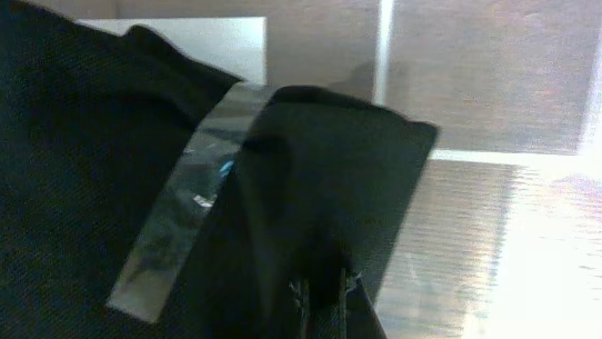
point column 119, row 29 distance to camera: 14 centimetres.
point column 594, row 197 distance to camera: 13 centimetres.
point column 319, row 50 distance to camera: 13 centimetres.
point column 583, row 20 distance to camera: 12 centimetres.
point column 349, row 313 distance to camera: 7 centimetres.
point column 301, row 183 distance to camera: 11 centimetres.
